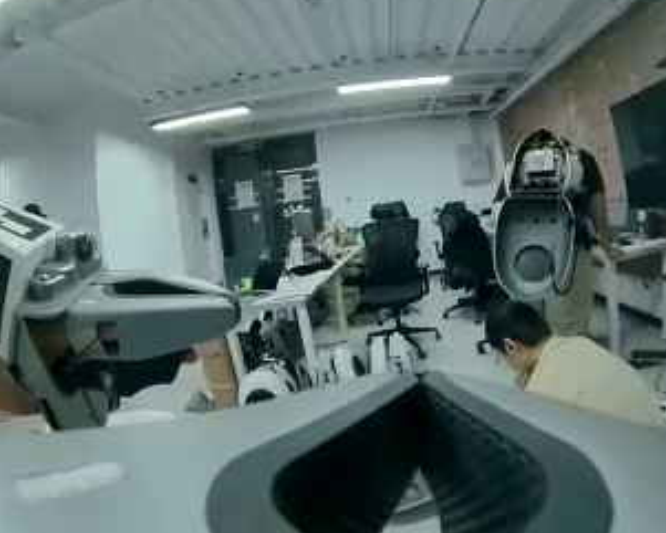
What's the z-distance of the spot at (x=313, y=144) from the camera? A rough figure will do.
Depth: 15 feet.

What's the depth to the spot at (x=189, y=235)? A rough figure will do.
About 16 feet from the camera.

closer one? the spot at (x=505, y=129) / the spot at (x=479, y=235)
The spot at (x=479, y=235) is nearer.

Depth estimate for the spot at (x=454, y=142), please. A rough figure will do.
Estimated at 13 feet.

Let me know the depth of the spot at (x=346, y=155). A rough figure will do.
Its depth is about 14 feet.

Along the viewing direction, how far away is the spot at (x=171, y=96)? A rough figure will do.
Somewhere near 12 feet.

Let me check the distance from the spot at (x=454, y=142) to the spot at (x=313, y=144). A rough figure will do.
My estimate is 6 feet.

